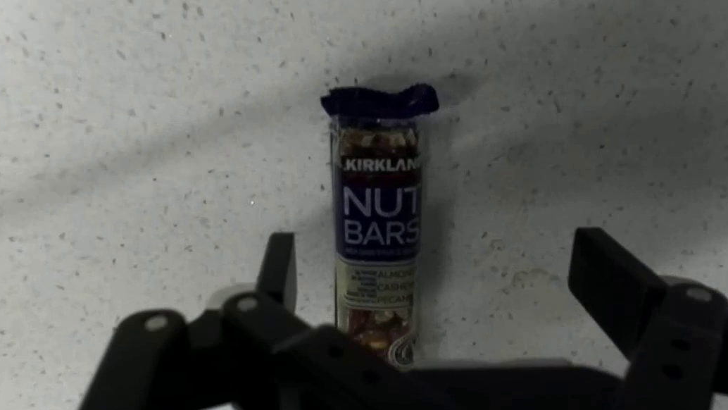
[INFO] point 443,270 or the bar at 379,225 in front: the bar at 379,225
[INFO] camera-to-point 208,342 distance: 0.11 m
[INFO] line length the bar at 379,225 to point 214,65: 0.09 m
